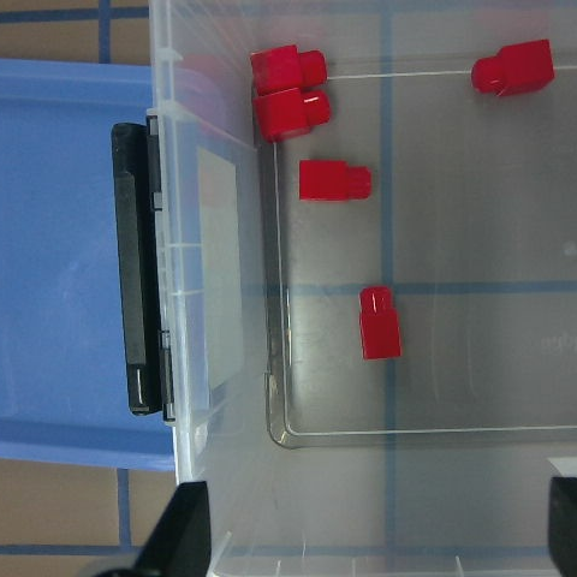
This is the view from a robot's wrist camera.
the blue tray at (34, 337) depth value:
49 cm
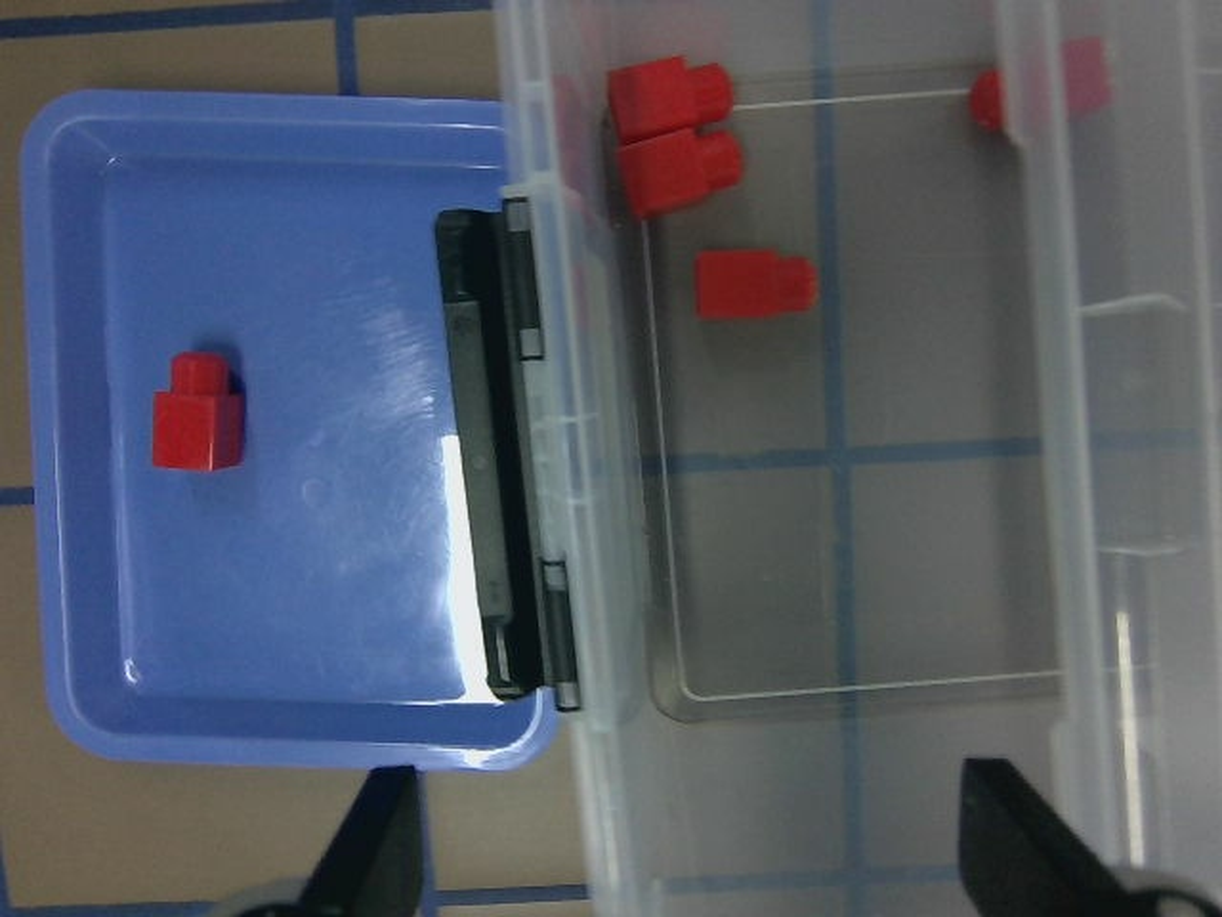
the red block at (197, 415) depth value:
43 cm
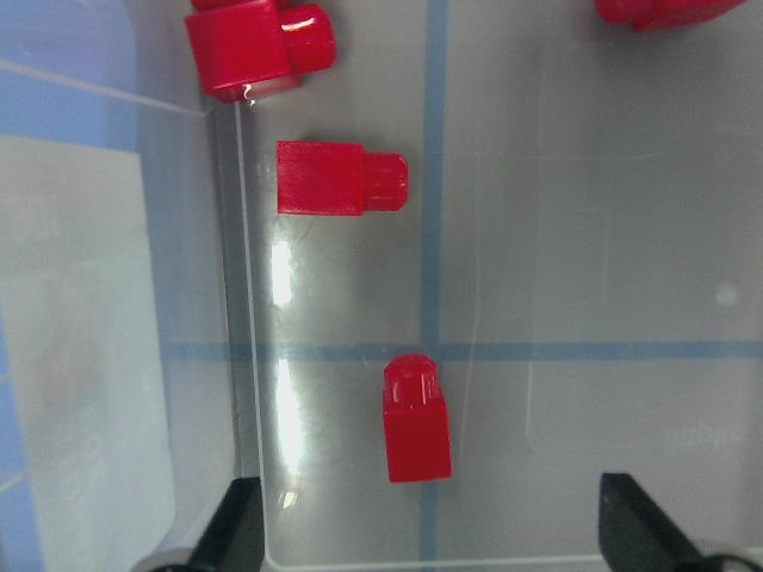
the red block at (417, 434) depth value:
26 cm
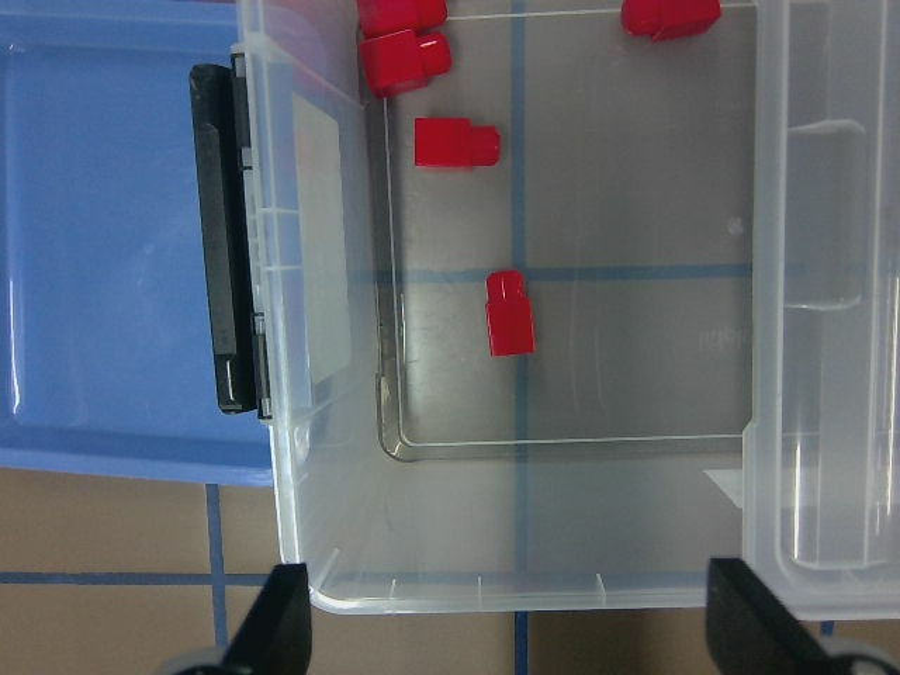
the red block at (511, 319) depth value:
44 cm
